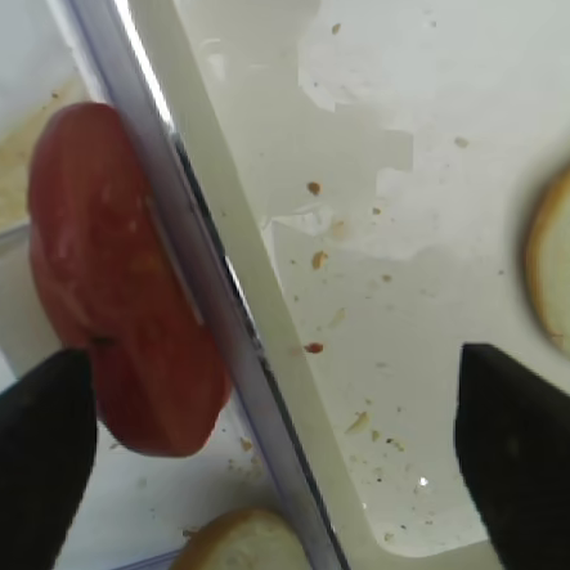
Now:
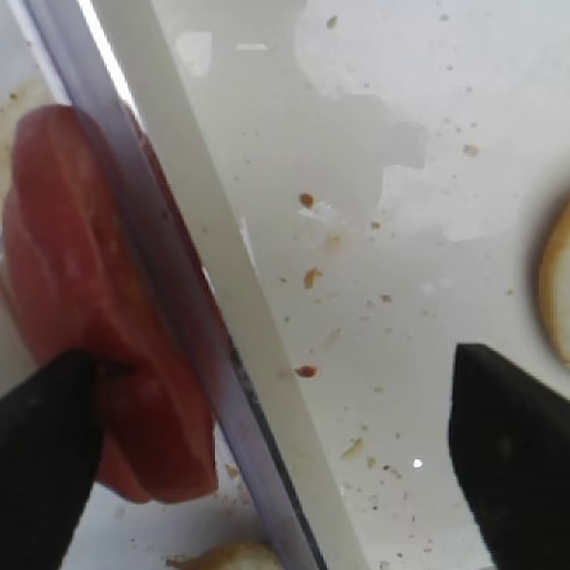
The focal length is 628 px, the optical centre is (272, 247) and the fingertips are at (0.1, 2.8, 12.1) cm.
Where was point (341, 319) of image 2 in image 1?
[346, 298]
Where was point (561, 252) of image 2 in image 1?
[544, 233]
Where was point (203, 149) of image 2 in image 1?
[224, 143]
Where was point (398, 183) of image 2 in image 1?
[395, 173]
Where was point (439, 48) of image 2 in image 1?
[431, 51]
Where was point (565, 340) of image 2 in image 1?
[550, 314]
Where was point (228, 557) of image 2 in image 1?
[242, 519]
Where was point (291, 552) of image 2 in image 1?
[304, 523]
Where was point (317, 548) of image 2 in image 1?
[326, 518]
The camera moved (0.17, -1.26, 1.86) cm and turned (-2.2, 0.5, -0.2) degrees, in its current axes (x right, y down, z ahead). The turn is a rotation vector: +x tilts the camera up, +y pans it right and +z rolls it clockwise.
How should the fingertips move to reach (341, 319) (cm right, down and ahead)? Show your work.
In image 1: (346, 298)
Lens distortion: small
Without the rotation = (346, 298) rotated by (2.2, -0.5, 0.2) degrees = (340, 274)
Shift in y = 274 - 319 = -45 px
Pixels from centre = 274 - 247 = 27 px
Depth = (focal length · move down - pixels from centre · move ahead) / shift = (628 · (-1.26) - 27 · 1.86) / (-45) = (-791.28 - 50.22) / (-45) = -841.5 / (-45) = 18.7 cm
Right of the camera = (x - centre x) · depth / focal length = (341 - 272) · 18.7 / 628 = 2.1 cm
Down from the camera = (y - centre y) · depth / focal length = (319 - 247) · 18.7 / 628 = 2.1 cm
Offset = (right, down, depth) - fingertips = (2.1, 2.1, 18.7) - (0.1, 2.8, 12.1) = (2.0, -0.7, 6.6) cm
Would the fingertips close on that exact spot? no
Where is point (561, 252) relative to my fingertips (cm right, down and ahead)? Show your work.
In image 1: (544, 233)
Lens distortion: small
Without the rotation = (544, 233) rotated by (2.2, -0.5, 0.2) degrees = (538, 210)
Shift in y = 210 - 252 = -42 px
Pixels from centre = 210 - 247 = -37 px
Depth = (focal length · move down - pixels from centre · move ahead) / shift = (628 · (-1.26) - (-37) · 1.86) / (-42) = (-791.28 - (-68.82)) / (-42) = -722.46 / (-42) = 17.2 cm
Right of the camera = (x - centre x) · depth / focal length = (561 - 272) · 17.2 / 628 = 7.9 cm
Down from the camera = (y - centre y) · depth / focal length = (252 - 247) · 17.2 / 628 = 0.1 cm
Offset = (right, down, depth) - fingertips = (7.9, 0.1, 17.2) - (0.1, 2.8, 12.1) = (7.8, -2.7, 5.1) cm
Would the fingertips close on that exact spot? no
